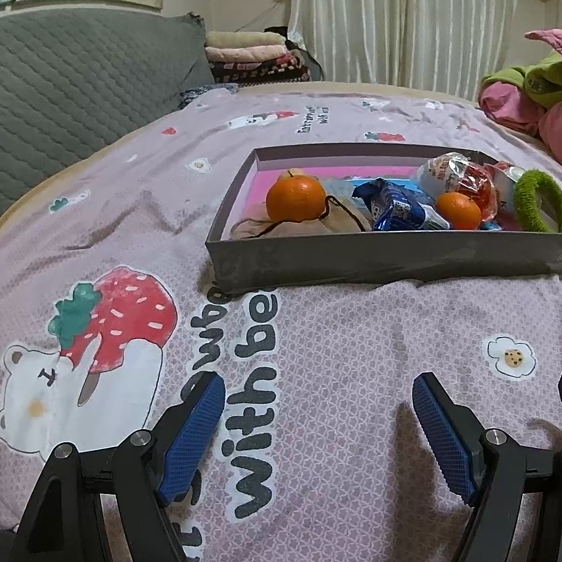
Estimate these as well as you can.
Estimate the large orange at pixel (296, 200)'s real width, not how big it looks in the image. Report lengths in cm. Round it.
4 cm
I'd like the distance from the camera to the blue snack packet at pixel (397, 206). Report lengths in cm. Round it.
17 cm
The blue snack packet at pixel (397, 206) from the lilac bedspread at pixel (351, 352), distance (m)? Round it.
0.09 m
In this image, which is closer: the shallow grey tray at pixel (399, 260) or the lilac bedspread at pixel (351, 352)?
the lilac bedspread
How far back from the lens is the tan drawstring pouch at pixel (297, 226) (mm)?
176 mm
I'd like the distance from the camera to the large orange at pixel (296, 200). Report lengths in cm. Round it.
18 cm
